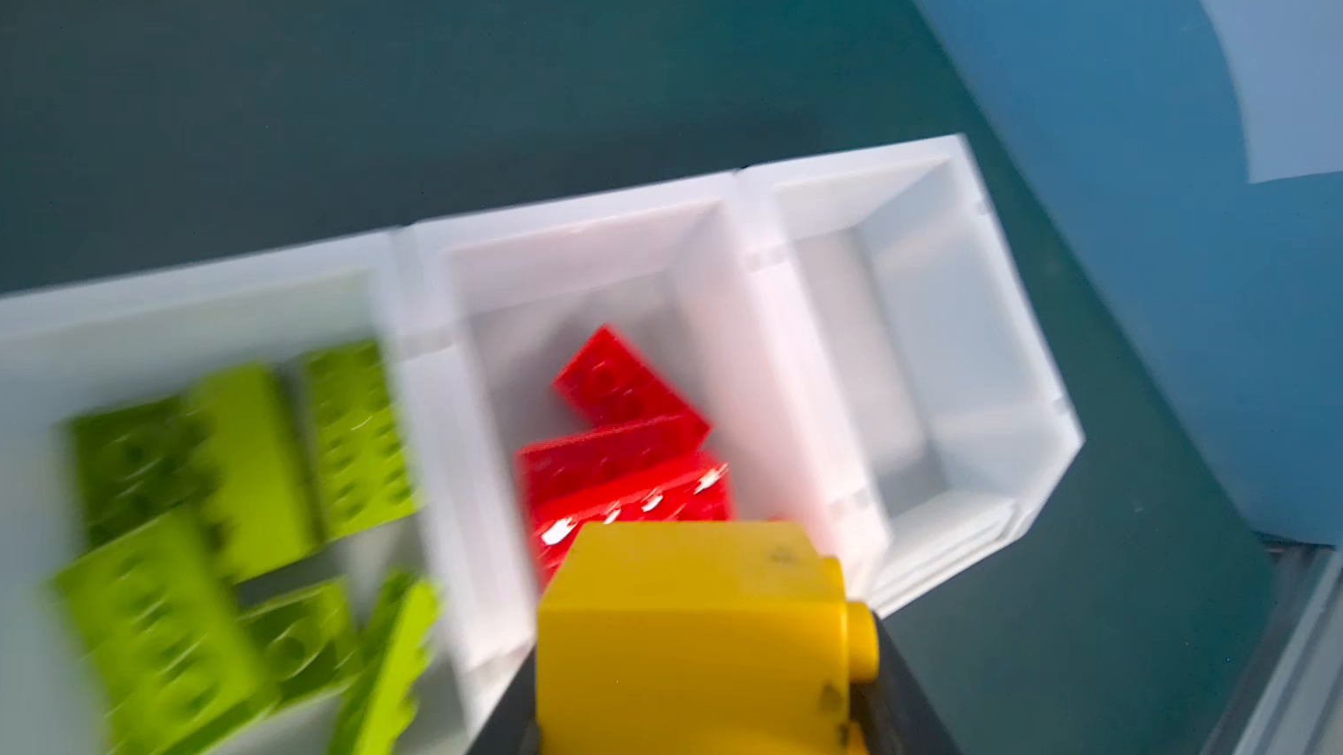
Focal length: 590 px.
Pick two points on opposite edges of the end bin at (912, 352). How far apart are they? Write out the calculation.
Real size ≈ 18.2 cm
Opposite edges: (875, 148), (986, 555)
Size in the image = √((986 − 875)² + (555 − 148)²) = 422 px
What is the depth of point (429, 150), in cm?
26.6
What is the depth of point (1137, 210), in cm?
39.1
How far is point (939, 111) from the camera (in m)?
0.383
